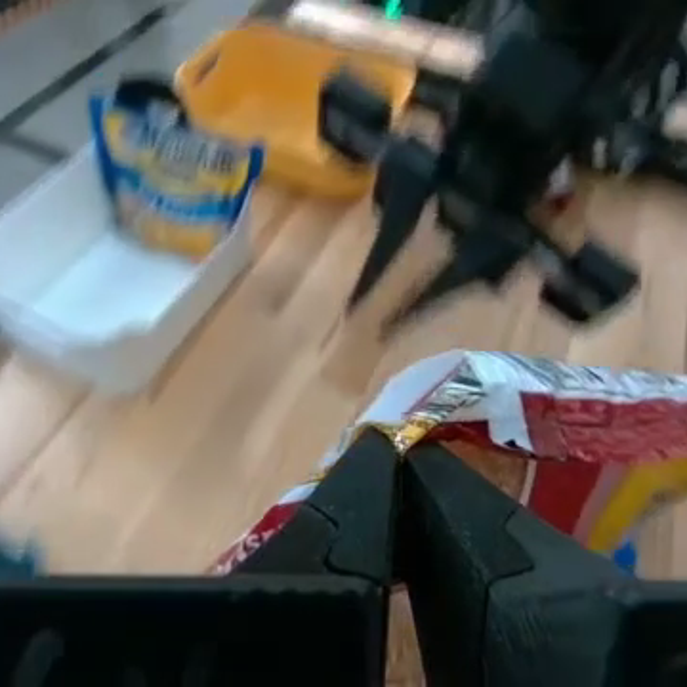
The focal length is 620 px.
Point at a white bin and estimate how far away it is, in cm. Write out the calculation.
Position in the image: (96, 302)
Opposite edges: (27, 192), (191, 329)
Size in pixels = √((191 − 27)² + (329 − 192)²) = 214 px
Physical size ≈ 15.3 cm
Distance from the camera = focal length × physical size ÷ size in pixels = 620 × 15.3 ÷ 214 = 44.3 cm
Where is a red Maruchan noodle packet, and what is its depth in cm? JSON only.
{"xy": [596, 441], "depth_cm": 12.5}
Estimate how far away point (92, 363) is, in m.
0.41
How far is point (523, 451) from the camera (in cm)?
11.7
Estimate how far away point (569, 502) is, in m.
0.13
